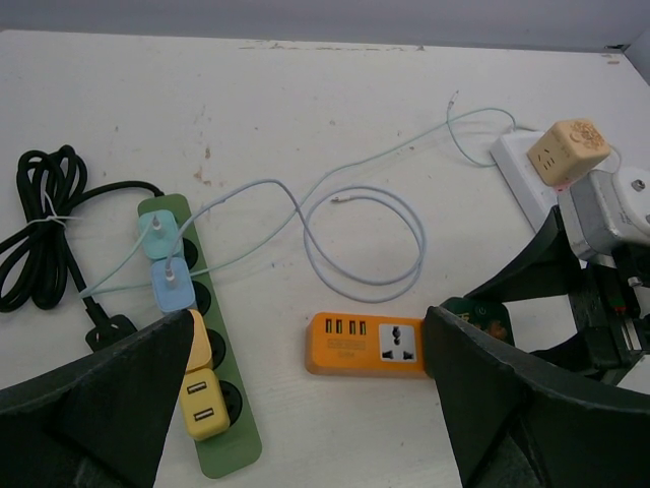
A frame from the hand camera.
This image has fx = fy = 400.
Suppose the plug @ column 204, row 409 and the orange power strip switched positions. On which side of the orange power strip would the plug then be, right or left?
Right.

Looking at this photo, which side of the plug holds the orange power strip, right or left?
Right.

